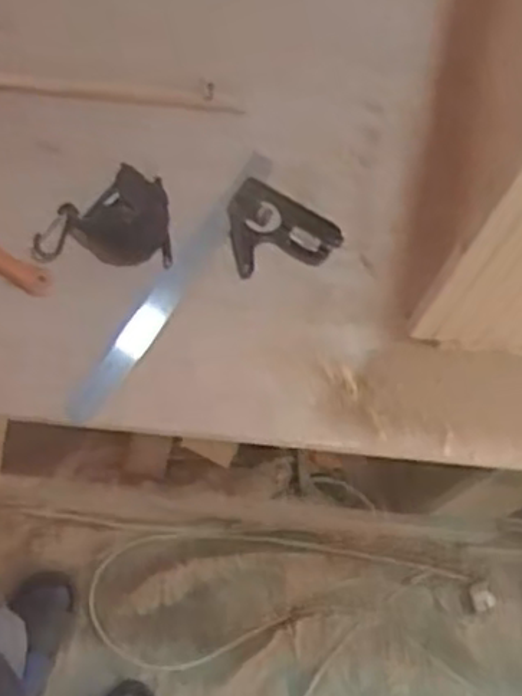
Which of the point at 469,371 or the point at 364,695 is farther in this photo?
the point at 364,695

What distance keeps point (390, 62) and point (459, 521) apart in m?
0.75

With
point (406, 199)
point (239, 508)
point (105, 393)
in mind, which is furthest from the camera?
point (239, 508)

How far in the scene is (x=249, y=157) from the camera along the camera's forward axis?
0.87 meters

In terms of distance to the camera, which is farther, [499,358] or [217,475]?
[217,475]

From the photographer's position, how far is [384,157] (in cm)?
88.9

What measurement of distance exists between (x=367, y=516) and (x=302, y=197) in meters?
0.70

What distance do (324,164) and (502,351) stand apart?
0.24 m

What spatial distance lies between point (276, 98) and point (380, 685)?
996 millimetres

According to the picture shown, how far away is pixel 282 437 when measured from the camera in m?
0.79

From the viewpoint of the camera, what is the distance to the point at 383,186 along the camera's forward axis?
2.890 feet

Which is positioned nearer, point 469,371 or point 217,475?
point 469,371

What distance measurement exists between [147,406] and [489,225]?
1.050 ft

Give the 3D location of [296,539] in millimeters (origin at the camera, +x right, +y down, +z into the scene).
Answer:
(60, 323, 1537)

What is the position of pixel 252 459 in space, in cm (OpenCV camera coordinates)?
(-1.5, 19.4, 158.9)

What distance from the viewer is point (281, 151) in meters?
0.89

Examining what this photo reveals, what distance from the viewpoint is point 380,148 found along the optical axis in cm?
89.1

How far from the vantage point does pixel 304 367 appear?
80.6 centimetres

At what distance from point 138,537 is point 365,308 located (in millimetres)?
858

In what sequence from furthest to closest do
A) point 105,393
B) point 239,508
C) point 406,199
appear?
point 239,508 → point 406,199 → point 105,393

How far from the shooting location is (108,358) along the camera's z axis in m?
0.78

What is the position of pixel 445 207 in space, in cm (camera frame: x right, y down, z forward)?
(16.7, -12.7, 86.4)

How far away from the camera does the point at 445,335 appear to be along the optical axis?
2.619 feet
